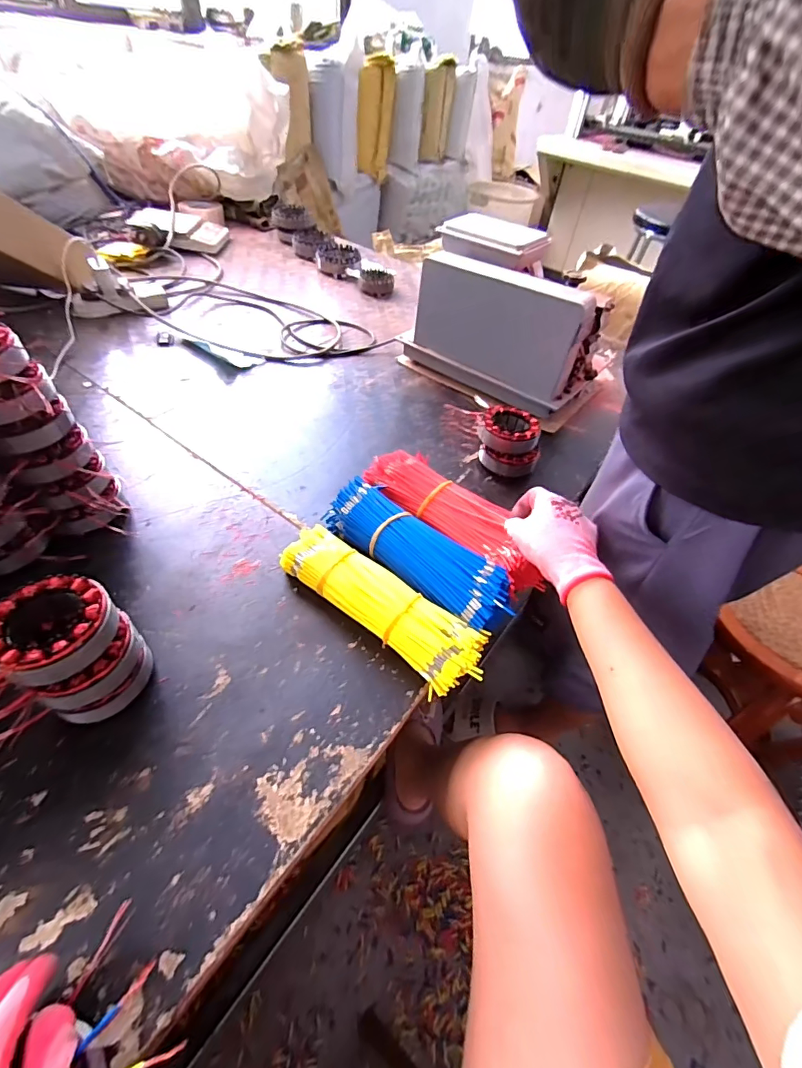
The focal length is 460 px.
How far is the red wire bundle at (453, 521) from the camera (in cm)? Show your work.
Opposite edges: (373, 459), (543, 586)
Actual size ≈ 26.8 cm
Size in pixels = √((543 − 373)² + (586 − 459)²) = 212 px
Depth = focal length × actual size / size in pixels = 460 × 26.8 / 212 = 58.2 cm
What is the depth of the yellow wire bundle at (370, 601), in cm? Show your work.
Opposite edges: (304, 529), (478, 679)
Actual size ≈ 25.0 cm
Size in pixels = √((478 − 304)² + (679 − 529)²) = 230 px
Depth = focal length × actual size / size in pixels = 460 × 25.0 / 230 = 50.0 cm
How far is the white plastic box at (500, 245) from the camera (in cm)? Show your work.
Opposite edges: (438, 227), (544, 257)
Actual size ≈ 19.4 cm
Size in pixels = √((544 − 438)² + (257 − 227)²) = 110 px
Depth = focal length × actual size / size in pixels = 460 × 19.4 / 110 = 81.1 cm
